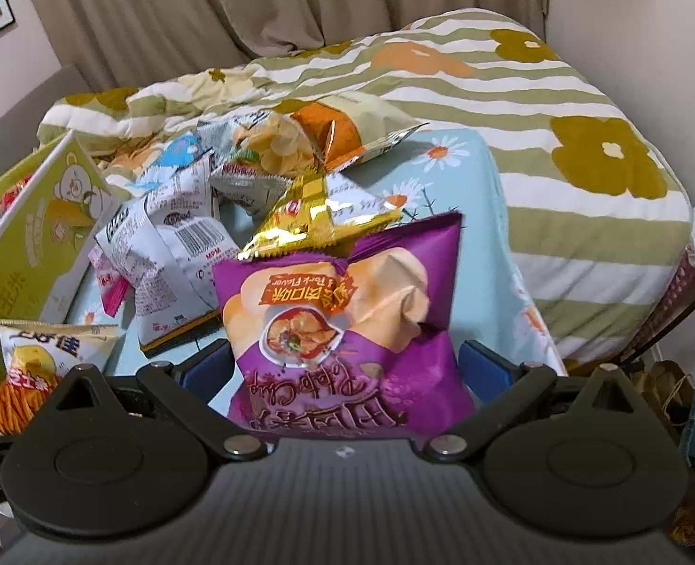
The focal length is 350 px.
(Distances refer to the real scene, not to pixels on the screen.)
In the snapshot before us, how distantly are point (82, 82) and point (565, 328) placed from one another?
81.45 inches

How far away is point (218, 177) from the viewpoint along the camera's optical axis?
0.220 m

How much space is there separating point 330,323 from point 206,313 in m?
0.137

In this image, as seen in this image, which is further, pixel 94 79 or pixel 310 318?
pixel 94 79

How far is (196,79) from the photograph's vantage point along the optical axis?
3.021ft

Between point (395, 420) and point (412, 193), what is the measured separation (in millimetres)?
208

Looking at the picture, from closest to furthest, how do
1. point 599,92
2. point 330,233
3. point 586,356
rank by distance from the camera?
point 330,233, point 586,356, point 599,92

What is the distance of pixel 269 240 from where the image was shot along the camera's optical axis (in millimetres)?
174

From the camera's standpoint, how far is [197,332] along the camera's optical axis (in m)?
0.237

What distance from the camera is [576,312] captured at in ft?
1.585

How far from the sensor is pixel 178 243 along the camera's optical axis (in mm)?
201

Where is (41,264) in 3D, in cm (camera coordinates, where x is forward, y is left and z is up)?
(24.0, 29.4, 1.1)

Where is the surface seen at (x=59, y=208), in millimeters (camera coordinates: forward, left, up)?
(262, 295, 70)

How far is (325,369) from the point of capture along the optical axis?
115 millimetres

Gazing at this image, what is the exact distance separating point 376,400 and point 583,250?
0.492m

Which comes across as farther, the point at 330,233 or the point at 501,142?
the point at 501,142

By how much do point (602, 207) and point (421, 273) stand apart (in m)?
0.507

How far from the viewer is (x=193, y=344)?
232mm

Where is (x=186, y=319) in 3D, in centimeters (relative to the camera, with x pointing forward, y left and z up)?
(22.1, 11.0, -2.6)

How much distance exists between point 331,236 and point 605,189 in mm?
531

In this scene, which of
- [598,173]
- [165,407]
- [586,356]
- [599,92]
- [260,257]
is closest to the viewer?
[165,407]

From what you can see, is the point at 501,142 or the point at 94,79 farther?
the point at 94,79

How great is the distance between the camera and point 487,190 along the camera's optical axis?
0.804 ft
